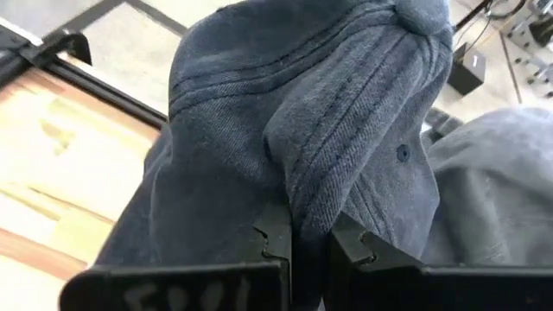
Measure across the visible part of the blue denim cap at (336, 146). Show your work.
Actual size ≈ 11.3 cm
Edge pixels: (170, 110), (428, 166)
Size in the image = √((428 - 170)² + (166 - 110)²) = 264 px
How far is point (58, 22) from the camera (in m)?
1.34
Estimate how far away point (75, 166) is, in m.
0.35
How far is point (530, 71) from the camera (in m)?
3.44
